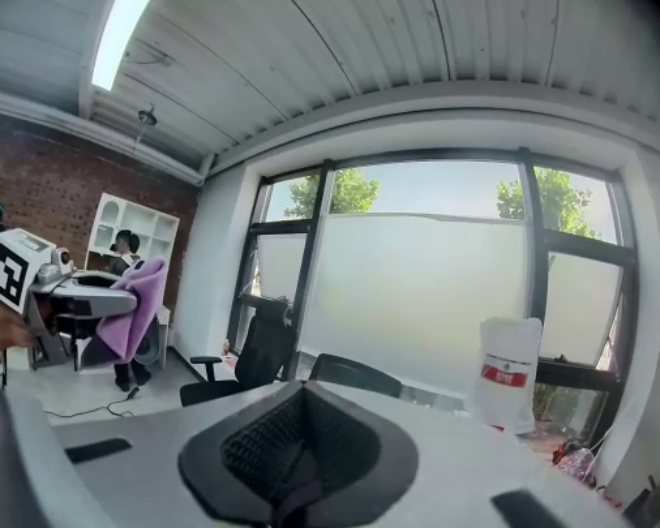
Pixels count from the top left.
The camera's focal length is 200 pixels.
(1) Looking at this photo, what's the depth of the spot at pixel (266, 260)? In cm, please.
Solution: 212.0 cm
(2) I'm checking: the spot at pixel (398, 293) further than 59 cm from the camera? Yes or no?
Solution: yes
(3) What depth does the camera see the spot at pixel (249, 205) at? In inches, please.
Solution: 85.4 in
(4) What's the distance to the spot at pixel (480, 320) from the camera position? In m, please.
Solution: 1.108 m
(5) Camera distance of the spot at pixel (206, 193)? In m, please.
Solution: 2.462 m
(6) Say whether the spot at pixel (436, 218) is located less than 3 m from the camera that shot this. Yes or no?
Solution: yes
